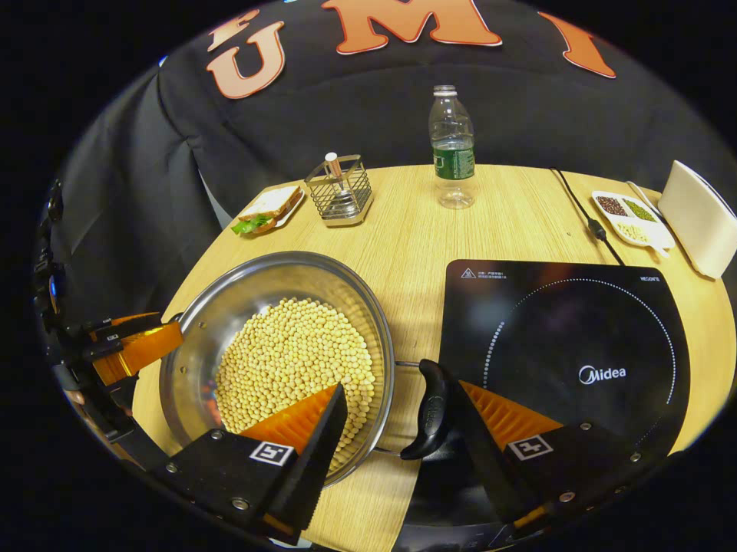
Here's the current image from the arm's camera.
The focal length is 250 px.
nearer the camera, pixel (565, 341) or pixel (268, 194) ... Pixel (565, 341).
distance from camera to pixel (359, 175) ... 40.6 cm.
measured depth of pixel (490, 113) ... 38.9 cm.
farther from camera (pixel (347, 444) vs pixel (201, 369)) ... Pixel (201, 369).
range pixel (490, 113) to pixel (268, 194) ... 55.8 cm.
